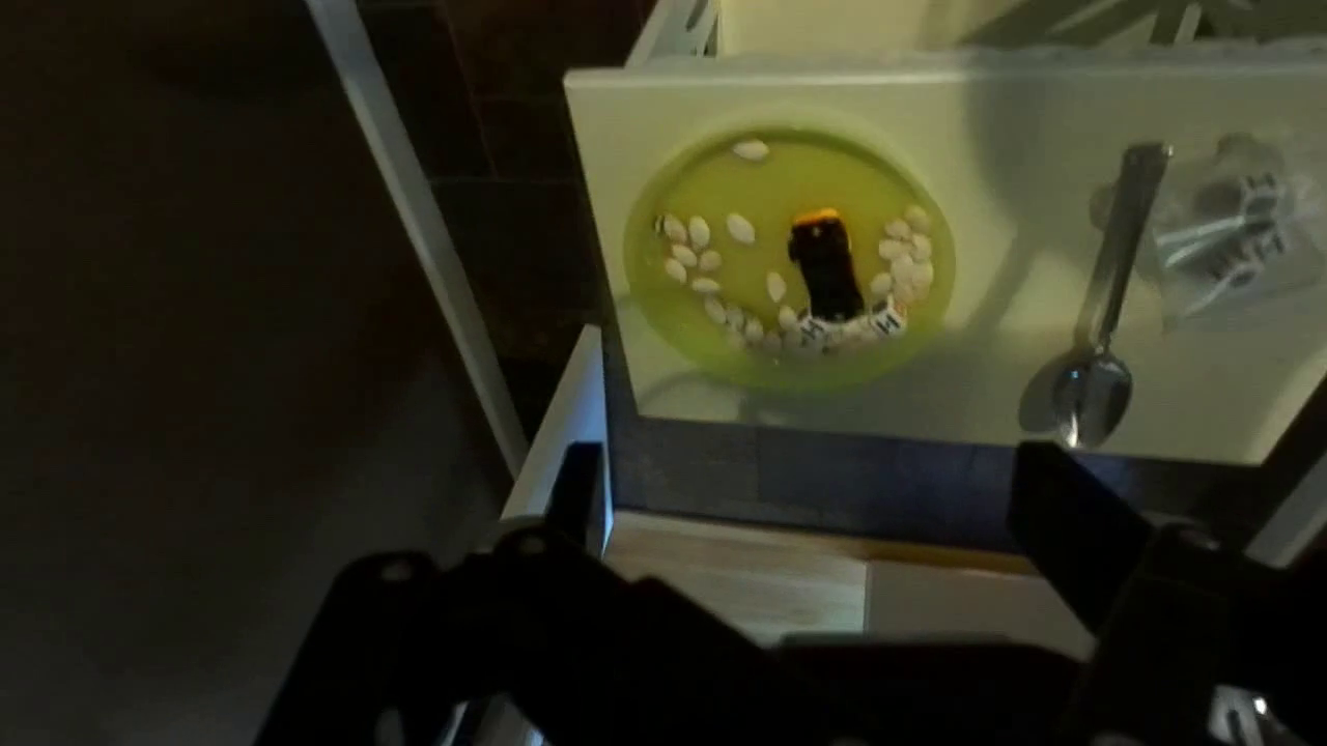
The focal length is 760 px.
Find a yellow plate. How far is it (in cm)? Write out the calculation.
Pixel: (817, 172)
Edge pixels: (625, 259), (954, 259)
Size in the image = 954 - 625 = 329 px
True size ≈ 18.7 cm
Distance = focal length * true size / size in the image = 760 * 18.7 / 329 = 43.2 cm
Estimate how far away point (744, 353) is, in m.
0.497
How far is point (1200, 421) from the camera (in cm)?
47.1
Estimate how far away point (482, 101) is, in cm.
122.0
